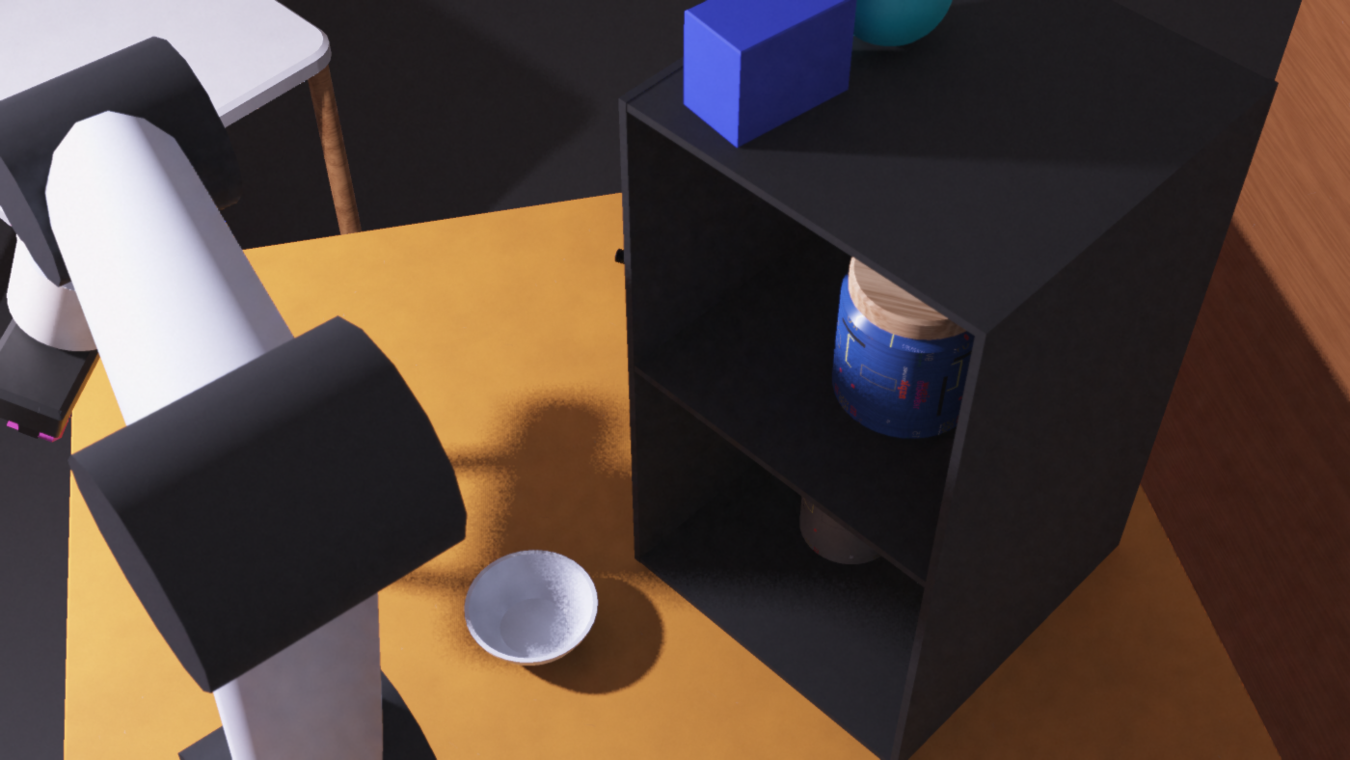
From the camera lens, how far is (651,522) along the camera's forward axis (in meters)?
1.134

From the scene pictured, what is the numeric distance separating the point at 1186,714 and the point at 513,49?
6.214 feet

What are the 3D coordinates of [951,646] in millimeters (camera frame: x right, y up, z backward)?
(165, -159, -984)

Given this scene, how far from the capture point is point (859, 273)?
35.84 inches

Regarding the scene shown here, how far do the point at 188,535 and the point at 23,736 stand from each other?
1.475m

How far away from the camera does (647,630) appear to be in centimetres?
112.0

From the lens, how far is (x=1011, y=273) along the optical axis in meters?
0.765

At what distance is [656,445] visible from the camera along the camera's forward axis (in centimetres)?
107.7

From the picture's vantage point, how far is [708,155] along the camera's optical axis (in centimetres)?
82.0

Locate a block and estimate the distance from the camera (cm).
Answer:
(765, 61), 79.4 cm

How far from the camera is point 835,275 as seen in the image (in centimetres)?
105.0

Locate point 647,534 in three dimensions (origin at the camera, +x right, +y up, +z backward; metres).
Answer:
(-0.019, -0.107, -1.141)

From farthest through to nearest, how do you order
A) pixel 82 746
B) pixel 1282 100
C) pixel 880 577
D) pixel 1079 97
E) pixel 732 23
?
pixel 1282 100, pixel 880 577, pixel 82 746, pixel 1079 97, pixel 732 23

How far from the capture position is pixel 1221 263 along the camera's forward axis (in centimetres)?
165.5

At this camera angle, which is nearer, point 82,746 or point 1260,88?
point 1260,88

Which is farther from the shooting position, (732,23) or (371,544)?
(732,23)

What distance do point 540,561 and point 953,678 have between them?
291mm

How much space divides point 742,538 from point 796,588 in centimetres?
5.6
